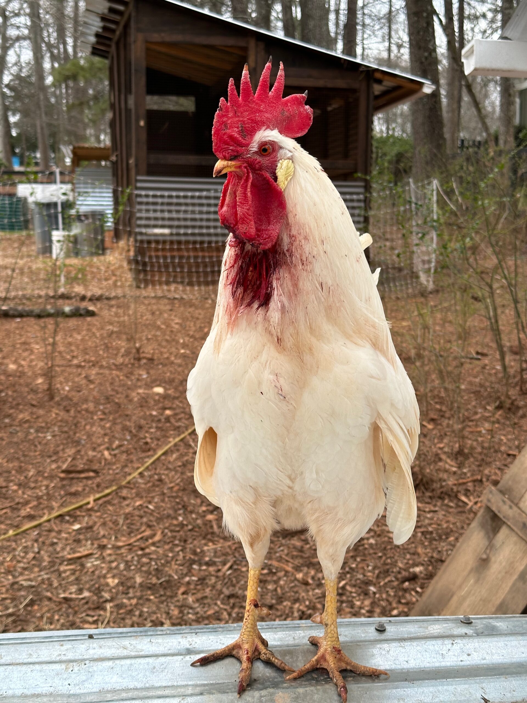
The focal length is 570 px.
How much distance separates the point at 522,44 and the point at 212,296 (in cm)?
672

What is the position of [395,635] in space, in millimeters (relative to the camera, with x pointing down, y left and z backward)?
(1060, -491, -2109)

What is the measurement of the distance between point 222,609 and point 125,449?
1.80m

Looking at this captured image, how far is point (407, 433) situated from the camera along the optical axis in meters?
1.91

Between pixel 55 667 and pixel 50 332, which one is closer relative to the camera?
pixel 55 667

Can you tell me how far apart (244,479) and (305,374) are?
1.33 ft

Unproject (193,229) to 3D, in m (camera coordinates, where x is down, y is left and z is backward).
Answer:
(-2.09, 1.20, -9.66)

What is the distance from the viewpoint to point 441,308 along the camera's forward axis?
510 centimetres

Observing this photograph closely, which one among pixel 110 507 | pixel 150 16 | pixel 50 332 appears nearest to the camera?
pixel 110 507

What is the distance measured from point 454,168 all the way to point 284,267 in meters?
7.60

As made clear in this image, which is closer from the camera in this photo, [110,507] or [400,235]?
[110,507]

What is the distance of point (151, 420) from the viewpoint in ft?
16.3

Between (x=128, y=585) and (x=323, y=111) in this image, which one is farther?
(x=323, y=111)

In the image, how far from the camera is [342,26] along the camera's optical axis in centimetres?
421

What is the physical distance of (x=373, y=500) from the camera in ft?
6.27

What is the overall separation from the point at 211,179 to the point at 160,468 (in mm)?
6720

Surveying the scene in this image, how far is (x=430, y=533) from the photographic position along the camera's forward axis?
12.1 ft

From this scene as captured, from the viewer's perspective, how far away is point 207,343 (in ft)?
6.08

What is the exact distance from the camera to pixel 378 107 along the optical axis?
37.3ft

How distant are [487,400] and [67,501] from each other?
3.72 meters

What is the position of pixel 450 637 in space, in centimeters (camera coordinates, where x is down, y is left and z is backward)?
(105, -68, -207)

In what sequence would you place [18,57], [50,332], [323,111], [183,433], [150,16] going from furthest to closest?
[18,57] > [323,111] > [150,16] > [50,332] > [183,433]

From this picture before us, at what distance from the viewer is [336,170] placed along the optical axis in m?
10.1
